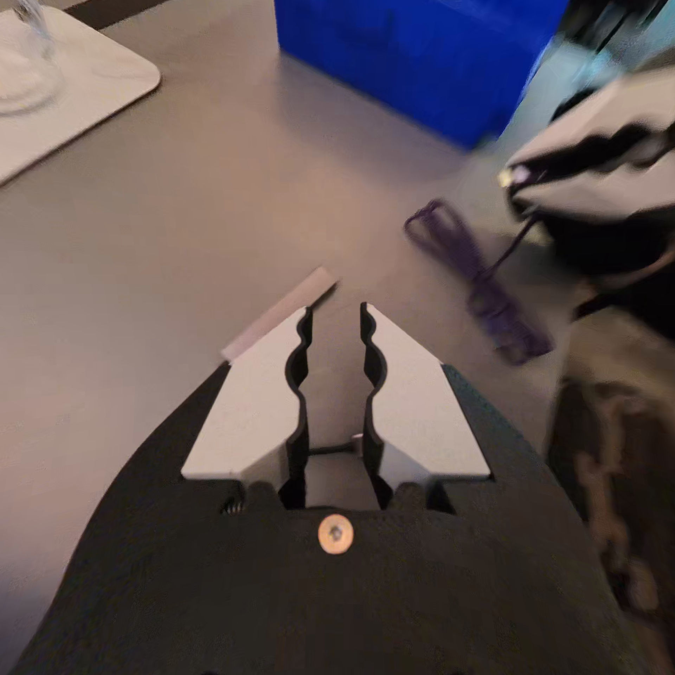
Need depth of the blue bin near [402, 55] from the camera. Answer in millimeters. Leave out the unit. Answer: 288
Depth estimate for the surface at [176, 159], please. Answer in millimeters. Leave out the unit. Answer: 260
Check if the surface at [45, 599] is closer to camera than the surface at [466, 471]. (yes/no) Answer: No.
